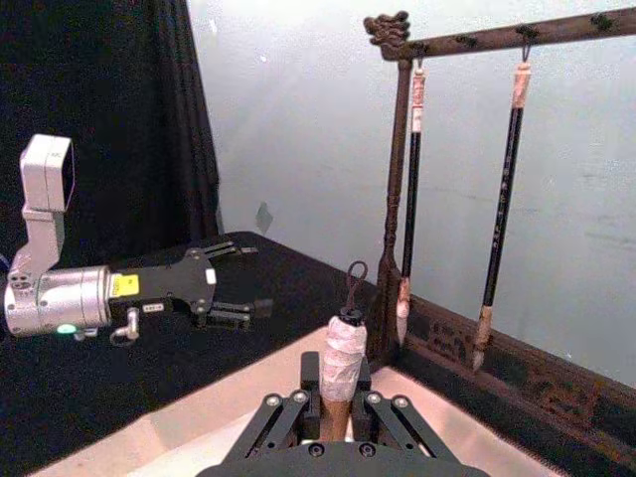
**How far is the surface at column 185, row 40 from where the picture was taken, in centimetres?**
89.5

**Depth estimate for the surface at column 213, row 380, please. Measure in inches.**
17.5

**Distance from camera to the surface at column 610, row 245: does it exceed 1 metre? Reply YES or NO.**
NO

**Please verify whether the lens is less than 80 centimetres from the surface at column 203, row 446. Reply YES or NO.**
YES

